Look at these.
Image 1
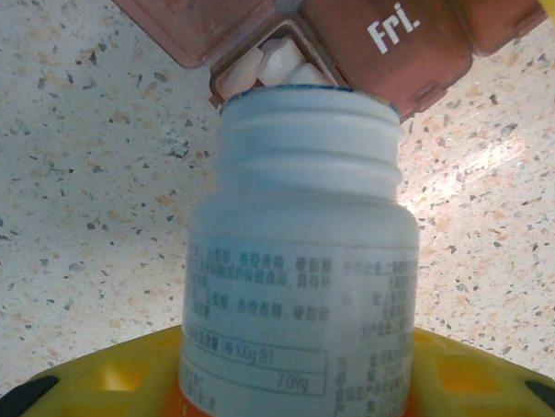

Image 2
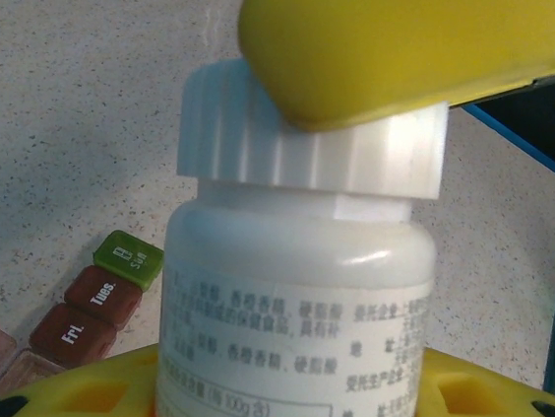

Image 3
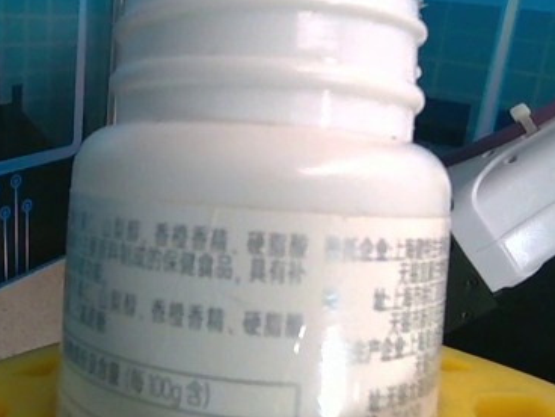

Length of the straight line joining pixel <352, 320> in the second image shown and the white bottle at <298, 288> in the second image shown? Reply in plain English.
9 mm or so.
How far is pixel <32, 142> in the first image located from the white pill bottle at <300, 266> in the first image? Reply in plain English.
Estimated: 99 mm.
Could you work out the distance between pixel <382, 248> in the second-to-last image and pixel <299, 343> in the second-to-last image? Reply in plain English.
I'd say 17 mm.
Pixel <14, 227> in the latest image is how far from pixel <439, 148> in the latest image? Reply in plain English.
~549 mm
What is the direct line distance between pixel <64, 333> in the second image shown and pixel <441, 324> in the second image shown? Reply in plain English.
I'd say 285 mm.
